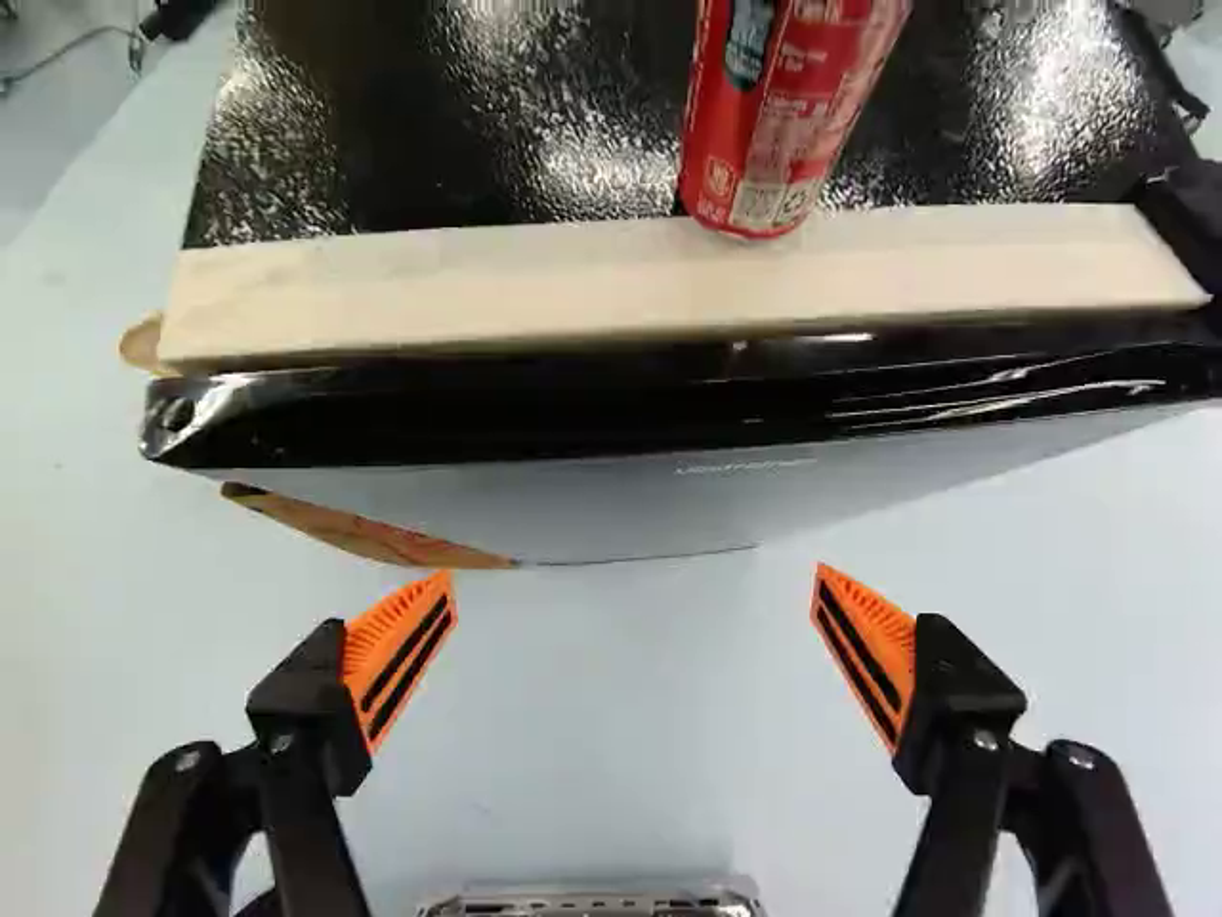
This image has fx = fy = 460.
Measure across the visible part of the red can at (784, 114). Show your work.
Physical size ~ 5.4 cm
Edges: (687, 103), (854, 122)
Apparent size = sqrt((854 - 687)**2 + (122 - 103)**2) = 168 px
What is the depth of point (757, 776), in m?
0.851
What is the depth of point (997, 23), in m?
0.222
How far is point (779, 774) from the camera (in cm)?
85.2
